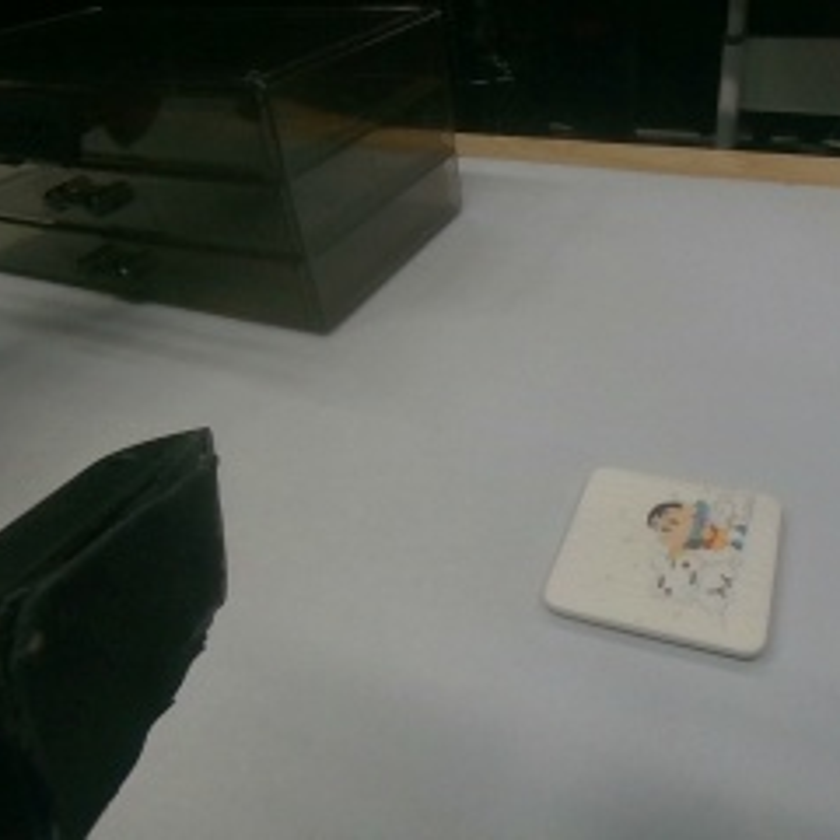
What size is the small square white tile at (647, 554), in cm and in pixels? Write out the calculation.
Actual size ~ 5.8 cm
Edges: (565, 538), (774, 580)
Apparent size = sqrt((774 - 565)**2 + (580 - 538)**2) = 213 px
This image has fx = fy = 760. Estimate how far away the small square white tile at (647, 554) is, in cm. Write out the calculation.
Depth = focal length * actual size / apparent size = 760 * 5.8 / 213 = 20.7 cm
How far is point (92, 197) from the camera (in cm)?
33.6
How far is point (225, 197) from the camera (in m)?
0.304
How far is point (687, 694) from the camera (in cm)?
18.6
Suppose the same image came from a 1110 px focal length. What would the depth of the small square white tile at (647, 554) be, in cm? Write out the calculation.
Depth = focal length * actual size / apparent size = 1110 * 5.8 / 213 = 30.2 cm
